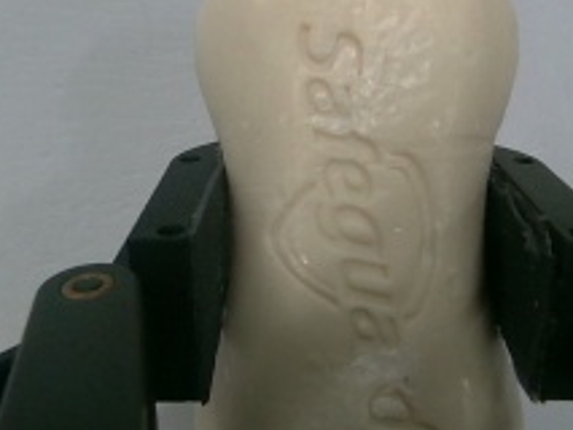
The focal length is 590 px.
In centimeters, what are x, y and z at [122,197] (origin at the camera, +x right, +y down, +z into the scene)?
(-3.7, -0.4, 13.3)

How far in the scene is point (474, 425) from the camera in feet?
0.269

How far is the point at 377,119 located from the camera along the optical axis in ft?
0.250

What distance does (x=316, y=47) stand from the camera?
0.249ft

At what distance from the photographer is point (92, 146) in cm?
13.3

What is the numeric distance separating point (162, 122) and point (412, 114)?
7.3cm

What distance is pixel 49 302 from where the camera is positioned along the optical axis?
2.79 inches

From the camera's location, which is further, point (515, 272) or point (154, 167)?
point (154, 167)

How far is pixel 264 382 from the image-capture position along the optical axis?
3.22 inches

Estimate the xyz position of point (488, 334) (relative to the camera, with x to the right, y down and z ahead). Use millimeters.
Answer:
(31, 18, 88)

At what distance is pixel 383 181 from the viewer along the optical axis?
0.253ft

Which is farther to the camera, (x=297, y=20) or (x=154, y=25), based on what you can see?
(x=154, y=25)

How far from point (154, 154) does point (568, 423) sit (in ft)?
0.370

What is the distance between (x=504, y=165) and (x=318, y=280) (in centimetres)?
4.0

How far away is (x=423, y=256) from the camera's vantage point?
3.10 inches

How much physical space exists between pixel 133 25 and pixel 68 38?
0.58 inches

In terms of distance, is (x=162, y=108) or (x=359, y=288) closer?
(x=359, y=288)

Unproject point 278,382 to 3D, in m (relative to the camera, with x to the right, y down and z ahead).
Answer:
(-0.001, 0.023, 0.081)

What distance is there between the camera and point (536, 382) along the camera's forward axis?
3.03 inches
